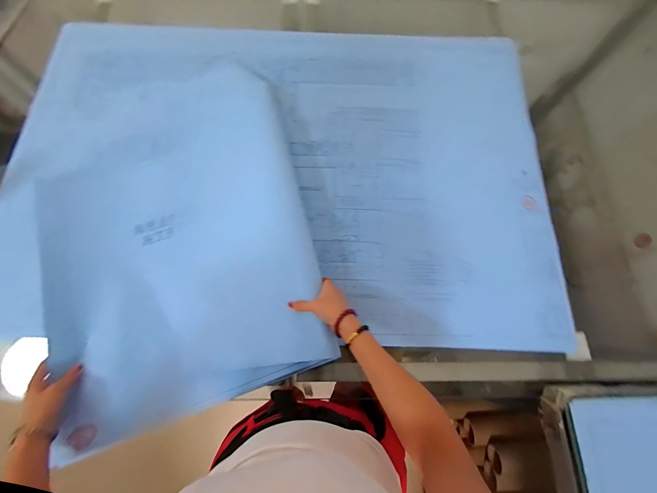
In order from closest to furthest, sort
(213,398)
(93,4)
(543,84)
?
(213,398) < (93,4) < (543,84)

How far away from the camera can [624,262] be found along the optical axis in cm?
133.4

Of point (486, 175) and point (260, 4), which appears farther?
point (260, 4)

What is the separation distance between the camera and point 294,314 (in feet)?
2.107

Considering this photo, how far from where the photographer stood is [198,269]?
0.682 m

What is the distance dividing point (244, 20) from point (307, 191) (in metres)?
1.011

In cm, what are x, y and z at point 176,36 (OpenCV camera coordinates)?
(-46.5, -64.2, 90.6)

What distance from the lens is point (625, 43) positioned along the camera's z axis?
4.326 feet

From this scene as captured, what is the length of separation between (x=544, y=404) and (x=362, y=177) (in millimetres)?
633

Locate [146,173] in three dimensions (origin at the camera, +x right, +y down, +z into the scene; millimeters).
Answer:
(-474, -190, 773)

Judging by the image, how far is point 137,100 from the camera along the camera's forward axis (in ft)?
2.762

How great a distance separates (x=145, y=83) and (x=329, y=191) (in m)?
0.634

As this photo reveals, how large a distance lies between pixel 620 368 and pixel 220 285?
36.32 inches

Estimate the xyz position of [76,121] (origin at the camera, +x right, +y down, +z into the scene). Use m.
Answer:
(-0.716, -0.356, 0.841)

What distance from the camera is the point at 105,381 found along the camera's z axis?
1.890 ft

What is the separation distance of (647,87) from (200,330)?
1957 millimetres

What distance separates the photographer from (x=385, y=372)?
19.21 inches

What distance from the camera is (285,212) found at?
699 millimetres

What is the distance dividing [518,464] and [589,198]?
1.360 metres

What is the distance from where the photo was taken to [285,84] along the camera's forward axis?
0.851 meters

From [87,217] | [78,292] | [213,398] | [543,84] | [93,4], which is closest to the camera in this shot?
[213,398]

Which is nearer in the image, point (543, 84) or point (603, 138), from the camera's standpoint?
point (603, 138)

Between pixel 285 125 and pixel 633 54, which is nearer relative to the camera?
pixel 285 125
